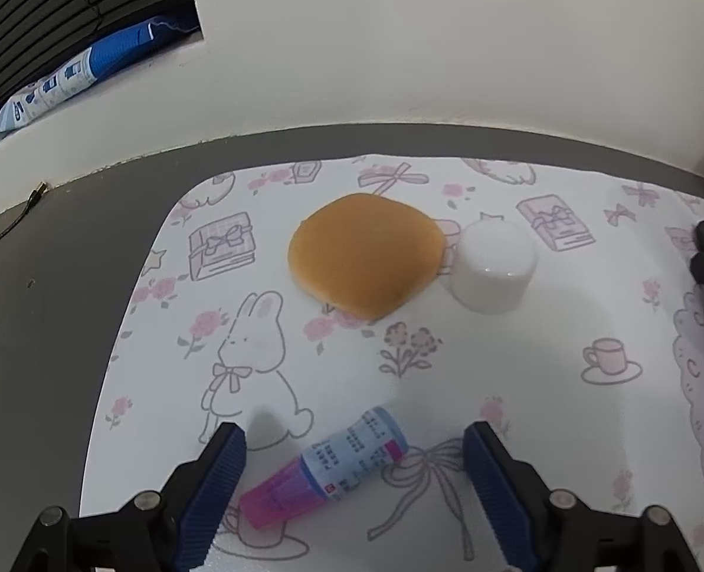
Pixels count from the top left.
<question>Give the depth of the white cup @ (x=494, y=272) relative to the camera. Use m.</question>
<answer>0.130 m or so.</answer>
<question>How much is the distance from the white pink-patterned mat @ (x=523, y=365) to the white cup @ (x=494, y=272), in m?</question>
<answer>It's about 0.039 m.</answer>
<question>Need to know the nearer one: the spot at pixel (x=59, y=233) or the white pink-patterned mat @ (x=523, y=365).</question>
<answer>It's the white pink-patterned mat @ (x=523, y=365).</answer>
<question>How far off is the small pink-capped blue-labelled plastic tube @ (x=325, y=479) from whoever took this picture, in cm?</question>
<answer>Around 9.5 cm.</answer>
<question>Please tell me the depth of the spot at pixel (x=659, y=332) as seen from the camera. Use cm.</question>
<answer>Depth: 13.2 cm.</answer>
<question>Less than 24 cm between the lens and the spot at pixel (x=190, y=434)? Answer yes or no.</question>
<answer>Yes.</answer>
